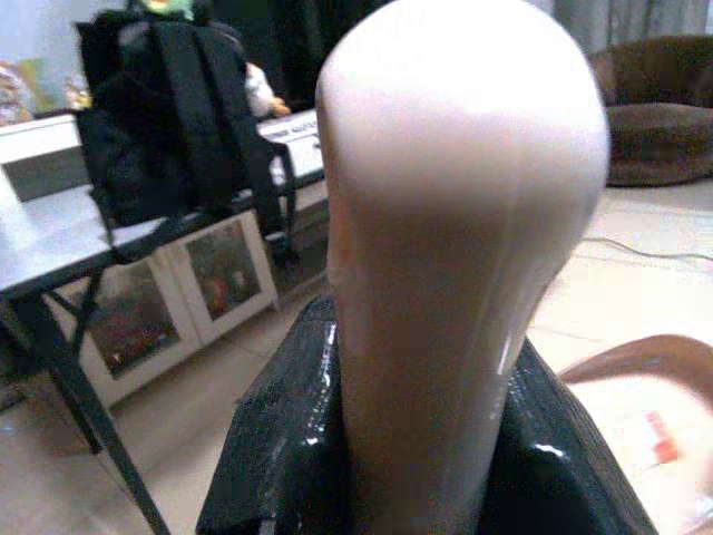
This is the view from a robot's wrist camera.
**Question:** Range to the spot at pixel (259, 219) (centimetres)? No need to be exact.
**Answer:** Approx. 75 cm.

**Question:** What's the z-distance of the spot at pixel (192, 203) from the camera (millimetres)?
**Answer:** Approx. 756 mm.

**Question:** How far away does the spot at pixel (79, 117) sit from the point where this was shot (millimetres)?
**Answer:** Approx. 708 mm.

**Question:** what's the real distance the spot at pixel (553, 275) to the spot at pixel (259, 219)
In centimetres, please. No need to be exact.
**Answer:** Approx. 71 cm.

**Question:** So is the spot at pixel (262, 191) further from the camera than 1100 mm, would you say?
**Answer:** No.

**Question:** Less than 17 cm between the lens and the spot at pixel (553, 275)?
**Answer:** Yes.

